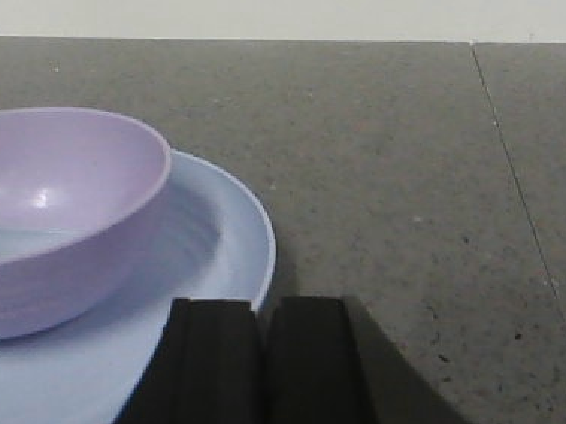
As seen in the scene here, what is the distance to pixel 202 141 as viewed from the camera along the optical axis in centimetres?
45.0

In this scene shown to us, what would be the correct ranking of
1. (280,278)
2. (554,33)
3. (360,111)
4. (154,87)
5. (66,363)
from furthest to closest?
(554,33)
(154,87)
(360,111)
(280,278)
(66,363)

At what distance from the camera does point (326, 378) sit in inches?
3.65

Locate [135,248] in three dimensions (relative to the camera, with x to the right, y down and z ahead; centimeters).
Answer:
(-5.4, 1.3, 27.1)

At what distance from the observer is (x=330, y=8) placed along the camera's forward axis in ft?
2.039

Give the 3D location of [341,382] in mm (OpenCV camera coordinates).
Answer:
(7, 21, 92)

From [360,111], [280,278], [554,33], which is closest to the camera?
[280,278]

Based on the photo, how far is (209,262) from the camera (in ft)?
1.019

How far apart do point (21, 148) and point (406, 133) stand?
0.229 m

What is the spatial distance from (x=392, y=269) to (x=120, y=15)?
1.389ft

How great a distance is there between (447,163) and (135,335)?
21.4cm

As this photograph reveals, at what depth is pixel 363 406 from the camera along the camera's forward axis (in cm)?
8.6

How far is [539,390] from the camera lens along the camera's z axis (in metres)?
0.263

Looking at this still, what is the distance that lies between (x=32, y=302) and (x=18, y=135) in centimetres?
12.0

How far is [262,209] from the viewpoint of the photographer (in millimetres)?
314

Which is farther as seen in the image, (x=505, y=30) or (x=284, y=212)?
(x=505, y=30)

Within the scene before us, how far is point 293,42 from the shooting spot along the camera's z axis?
2.026 feet

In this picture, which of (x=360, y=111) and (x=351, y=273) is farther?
(x=360, y=111)

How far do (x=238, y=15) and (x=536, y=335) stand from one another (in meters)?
0.430

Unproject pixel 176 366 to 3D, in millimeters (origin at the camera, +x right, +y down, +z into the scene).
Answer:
(-13, 19, 94)

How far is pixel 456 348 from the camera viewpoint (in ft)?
0.929

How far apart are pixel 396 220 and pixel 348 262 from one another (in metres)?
0.044

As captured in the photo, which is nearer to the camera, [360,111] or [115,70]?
[360,111]
